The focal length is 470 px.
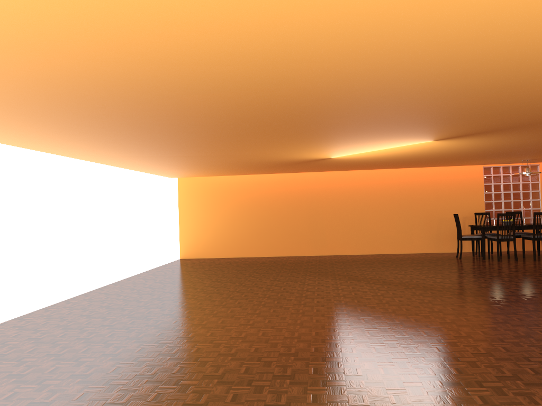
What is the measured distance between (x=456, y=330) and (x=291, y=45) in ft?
8.76

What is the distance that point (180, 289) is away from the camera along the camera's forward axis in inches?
238

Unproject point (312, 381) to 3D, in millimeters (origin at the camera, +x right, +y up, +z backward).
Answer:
(236, -1016, -2670)

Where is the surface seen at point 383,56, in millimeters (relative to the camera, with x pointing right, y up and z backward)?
(550, 715, -2294)

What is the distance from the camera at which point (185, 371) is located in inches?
114

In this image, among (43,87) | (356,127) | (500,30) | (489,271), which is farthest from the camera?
(489,271)

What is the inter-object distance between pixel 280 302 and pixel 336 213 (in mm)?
5007

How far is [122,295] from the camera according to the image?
5.72 meters

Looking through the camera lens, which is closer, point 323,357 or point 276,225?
point 323,357

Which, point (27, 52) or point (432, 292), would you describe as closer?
point (27, 52)

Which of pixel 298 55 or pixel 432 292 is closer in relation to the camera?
pixel 298 55

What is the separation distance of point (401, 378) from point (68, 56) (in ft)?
7.92

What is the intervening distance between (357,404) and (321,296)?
9.56ft

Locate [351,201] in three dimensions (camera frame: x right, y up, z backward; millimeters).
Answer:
(1659, 38, -9711)

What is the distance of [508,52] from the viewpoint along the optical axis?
2295 mm

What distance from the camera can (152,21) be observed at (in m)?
1.78

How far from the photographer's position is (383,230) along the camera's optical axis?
9.63 m

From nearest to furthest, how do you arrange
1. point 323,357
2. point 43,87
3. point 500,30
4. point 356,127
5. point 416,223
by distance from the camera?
point 500,30 → point 43,87 → point 323,357 → point 356,127 → point 416,223

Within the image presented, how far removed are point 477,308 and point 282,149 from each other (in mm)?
2771

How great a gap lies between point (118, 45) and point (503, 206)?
30.0ft

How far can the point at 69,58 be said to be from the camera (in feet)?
7.12

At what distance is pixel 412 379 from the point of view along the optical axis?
2650 mm

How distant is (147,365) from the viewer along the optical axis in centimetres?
306
